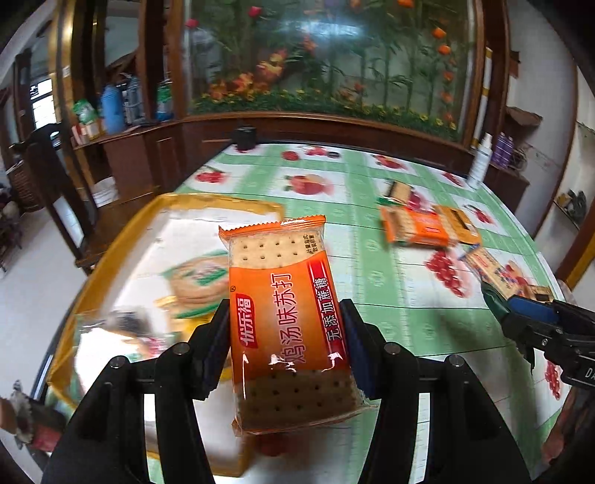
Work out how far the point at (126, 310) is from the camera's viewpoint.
Approx. 19.8 cm
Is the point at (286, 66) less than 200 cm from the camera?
Yep
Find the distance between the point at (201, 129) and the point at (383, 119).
Approx. 105.7 cm
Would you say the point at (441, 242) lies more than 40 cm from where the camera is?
Nope
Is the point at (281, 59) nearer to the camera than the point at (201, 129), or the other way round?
The point at (281, 59)
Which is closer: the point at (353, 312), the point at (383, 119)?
The point at (353, 312)
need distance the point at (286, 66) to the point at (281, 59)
Approx. 4.9 cm
